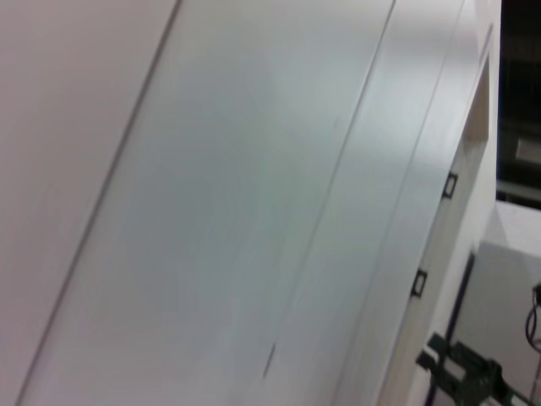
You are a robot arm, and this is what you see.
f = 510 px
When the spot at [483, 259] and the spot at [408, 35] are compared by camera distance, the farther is the spot at [483, 259].
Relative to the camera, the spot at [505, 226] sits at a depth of 159.1 centimetres.
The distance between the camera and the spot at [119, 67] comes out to 28.1 centimetres.
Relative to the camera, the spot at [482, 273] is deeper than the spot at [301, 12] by 113.3 centimetres.
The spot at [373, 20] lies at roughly 52.7 centimetres from the camera.
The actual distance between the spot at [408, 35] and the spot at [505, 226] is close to 114.8 centimetres.
